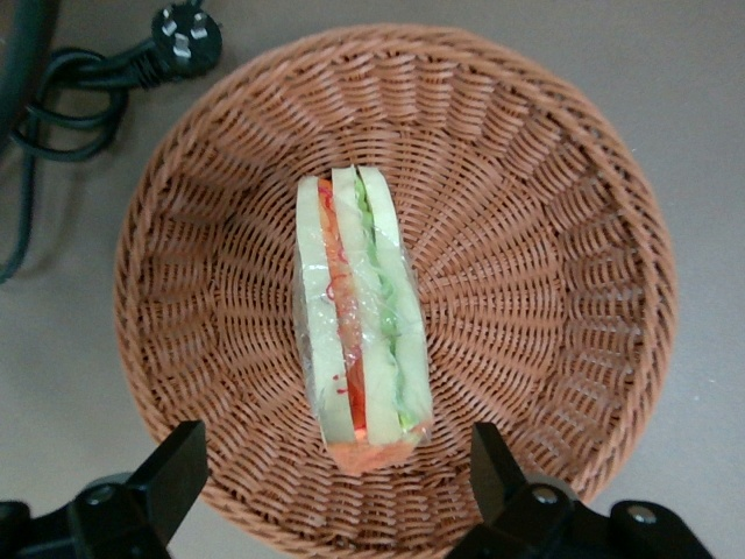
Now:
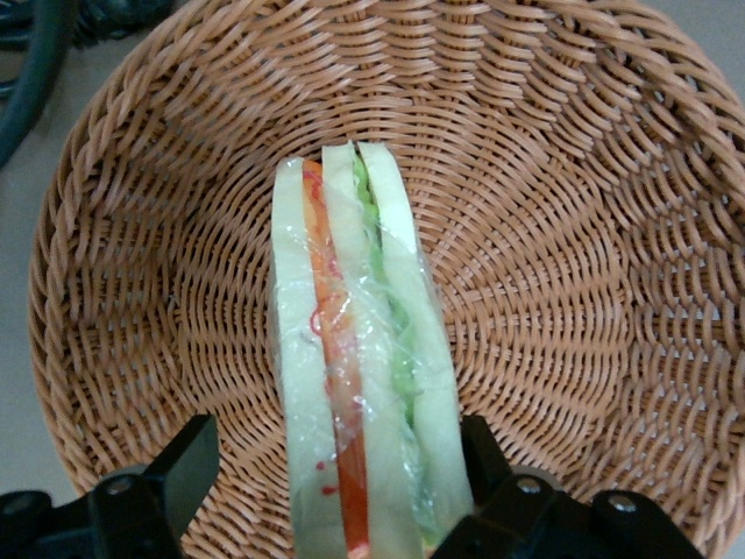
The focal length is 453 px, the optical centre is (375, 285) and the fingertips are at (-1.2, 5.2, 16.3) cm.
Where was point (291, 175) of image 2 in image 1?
[309, 189]
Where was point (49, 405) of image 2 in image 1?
[126, 358]
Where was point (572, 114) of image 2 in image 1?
[516, 148]
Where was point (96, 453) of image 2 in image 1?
[159, 395]
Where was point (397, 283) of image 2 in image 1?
[385, 266]
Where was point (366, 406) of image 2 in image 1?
[364, 342]
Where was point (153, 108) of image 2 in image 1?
[209, 141]
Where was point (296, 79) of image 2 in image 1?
[313, 118]
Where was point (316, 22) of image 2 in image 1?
[329, 81]
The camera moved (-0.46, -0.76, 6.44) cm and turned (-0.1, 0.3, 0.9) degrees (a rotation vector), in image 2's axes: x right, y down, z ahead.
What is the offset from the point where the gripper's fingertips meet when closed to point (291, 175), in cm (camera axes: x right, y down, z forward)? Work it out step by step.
Same point in image 1: (309, 189)
Lens distortion: small
Corrected for the turn = (309, 189) rotated by (0.1, -0.3, -0.9) degrees = (305, 189)
Parallax in x = 305 - 291 = 14 px
Pixels from centre = 305 - 375 = -70 px
Depth = (focal length × move right - pixels from centre × move ahead) / parallax = (453 × (-0.46) - (-70) × 6.44) / 14 = (-208.38 - (-450.8)) / 14 = 242.42 / 14 = 17.3 cm
Right of the camera = (x - centre x) × depth / focal length = (291 - 375) × 17.3 / 453 = -3.2 cm
Down from the camera = (y - centre y) × depth / focal length = (175 - 285) × 17.3 / 453 = -4.2 cm
Offset = (right, down, depth) - fingertips = (-3.2, -4.2, 17.3) - (-1.2, 5.2, 16.3) = (-2.0, -9.4, 1.0) cm
Would the fingertips close on that exact spot? no
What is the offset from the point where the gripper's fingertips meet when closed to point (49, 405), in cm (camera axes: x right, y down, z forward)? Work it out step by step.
Same point in image 1: (126, 358)
Lens distortion: small
Corrected for the turn = (126, 358) rotated by (0.1, -0.3, -0.9) degrees = (124, 361)
Parallax in x = 124 - 49 = 75 px
Pixels from centre = 124 - 375 = -251 px
Depth = (focal length × move right - pixels from centre × move ahead) / parallax = (453 × (-0.46) - (-251) × 6.44) / 75 = (-208.38 - (-1616.44)) / 75 = 1408.06 / 75 = 18.8 cm
Right of the camera ≈ -13.7 cm
Down from the camera ≈ 5.0 cm
Offset = (right, down, depth) - fingertips = (-13.7, 5.0, 18.8) - (-1.2, 5.2, 16.3) = (-12.5, -0.2, 2.5) cm
Would the fingertips close on that exact spot? no
